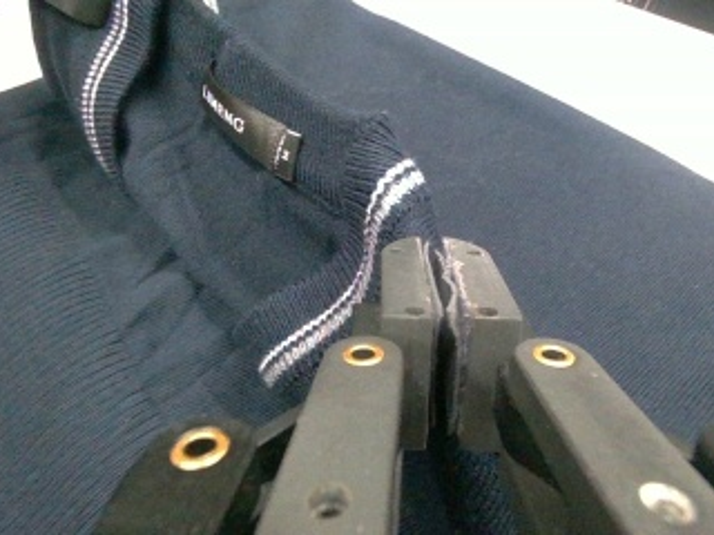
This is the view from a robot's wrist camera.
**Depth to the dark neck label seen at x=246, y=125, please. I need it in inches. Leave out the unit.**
7.0

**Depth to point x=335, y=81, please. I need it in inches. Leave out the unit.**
12.3

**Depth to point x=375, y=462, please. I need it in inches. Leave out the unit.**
2.1

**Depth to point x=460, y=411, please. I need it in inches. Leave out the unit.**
3.3

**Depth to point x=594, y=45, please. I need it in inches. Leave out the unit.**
14.7

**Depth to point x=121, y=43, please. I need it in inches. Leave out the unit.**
8.4

